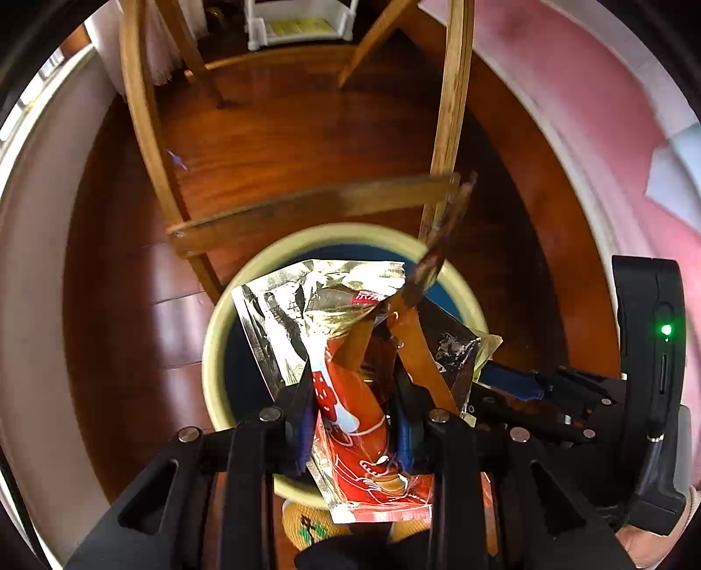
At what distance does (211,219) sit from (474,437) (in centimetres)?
31.9

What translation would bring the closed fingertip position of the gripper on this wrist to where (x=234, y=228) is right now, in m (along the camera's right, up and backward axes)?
(-0.137, 0.116, -0.164)

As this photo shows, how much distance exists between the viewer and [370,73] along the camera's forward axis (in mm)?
611

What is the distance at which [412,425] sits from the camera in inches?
2.97

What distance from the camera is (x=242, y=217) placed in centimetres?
28.8

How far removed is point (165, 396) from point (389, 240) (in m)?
0.463

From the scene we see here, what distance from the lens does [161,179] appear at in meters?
0.225

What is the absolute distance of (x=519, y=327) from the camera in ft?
1.651

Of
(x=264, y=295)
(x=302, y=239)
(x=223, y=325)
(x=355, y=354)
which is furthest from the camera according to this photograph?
(x=302, y=239)

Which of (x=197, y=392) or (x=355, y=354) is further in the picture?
(x=197, y=392)

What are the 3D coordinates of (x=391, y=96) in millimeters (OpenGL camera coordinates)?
(117, 565, -600)

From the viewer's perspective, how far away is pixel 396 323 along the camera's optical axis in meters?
0.108

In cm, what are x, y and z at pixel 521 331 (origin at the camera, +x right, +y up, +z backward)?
(37.8, -7.5, -50.3)

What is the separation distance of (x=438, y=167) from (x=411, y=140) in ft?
0.959

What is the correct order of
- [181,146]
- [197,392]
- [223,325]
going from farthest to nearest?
[181,146] > [197,392] > [223,325]

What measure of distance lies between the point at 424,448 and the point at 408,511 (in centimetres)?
5.3

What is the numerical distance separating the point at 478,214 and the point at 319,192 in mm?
406

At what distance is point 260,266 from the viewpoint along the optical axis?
0.196 m

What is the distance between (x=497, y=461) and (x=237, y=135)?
26.26 inches

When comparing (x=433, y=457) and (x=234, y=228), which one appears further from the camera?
(x=234, y=228)

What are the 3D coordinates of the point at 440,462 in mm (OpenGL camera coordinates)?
(25, -46, -61)

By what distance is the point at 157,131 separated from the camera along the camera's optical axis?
0.191 m

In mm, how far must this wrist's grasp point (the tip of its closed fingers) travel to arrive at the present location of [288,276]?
54

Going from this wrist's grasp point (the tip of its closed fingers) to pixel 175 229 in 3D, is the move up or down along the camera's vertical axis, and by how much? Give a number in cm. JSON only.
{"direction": "up", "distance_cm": 11.5}

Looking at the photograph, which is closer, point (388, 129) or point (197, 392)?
point (197, 392)

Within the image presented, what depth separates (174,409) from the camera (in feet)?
1.255

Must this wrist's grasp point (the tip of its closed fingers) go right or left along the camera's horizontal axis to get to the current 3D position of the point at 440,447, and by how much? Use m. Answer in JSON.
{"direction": "right", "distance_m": 0.027}
